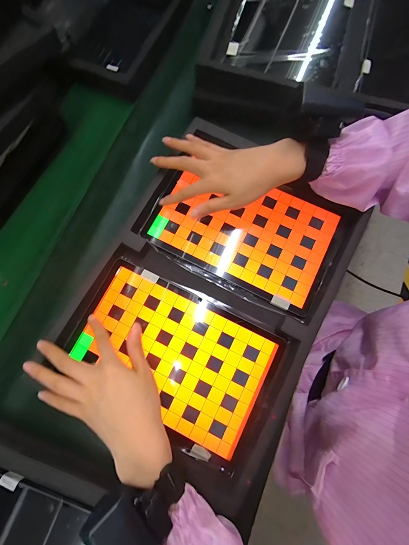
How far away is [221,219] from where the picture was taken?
36.2 centimetres

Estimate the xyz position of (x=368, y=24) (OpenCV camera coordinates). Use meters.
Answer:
(0.255, -0.385, 0.392)

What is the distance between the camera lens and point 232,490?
0.279 metres

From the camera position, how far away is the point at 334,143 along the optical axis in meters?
0.285

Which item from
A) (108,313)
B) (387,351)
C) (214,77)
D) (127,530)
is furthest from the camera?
(214,77)

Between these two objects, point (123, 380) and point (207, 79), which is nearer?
point (123, 380)

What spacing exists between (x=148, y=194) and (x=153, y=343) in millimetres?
212

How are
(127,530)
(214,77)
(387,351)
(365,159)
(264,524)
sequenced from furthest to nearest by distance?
1. (264,524)
2. (214,77)
3. (365,159)
4. (387,351)
5. (127,530)

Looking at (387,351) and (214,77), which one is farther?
(214,77)

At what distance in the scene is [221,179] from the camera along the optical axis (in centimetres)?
31.1

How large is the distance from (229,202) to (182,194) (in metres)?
0.067

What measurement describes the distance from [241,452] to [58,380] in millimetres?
222

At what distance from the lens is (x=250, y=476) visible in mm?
283

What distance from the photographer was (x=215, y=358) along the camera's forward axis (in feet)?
1.047

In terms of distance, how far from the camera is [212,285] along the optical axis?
346mm

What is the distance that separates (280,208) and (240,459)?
12.88 inches

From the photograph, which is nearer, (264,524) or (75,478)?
(75,478)

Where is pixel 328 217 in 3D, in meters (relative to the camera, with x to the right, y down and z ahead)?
(0.179, -0.080, 0.361)

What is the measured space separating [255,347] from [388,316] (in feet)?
0.500

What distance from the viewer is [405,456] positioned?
0.188 m

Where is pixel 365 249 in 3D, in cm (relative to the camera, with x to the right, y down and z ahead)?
(75.8, -10.9, 117.9)

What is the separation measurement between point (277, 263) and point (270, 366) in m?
0.136

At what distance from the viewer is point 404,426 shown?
7.87 inches
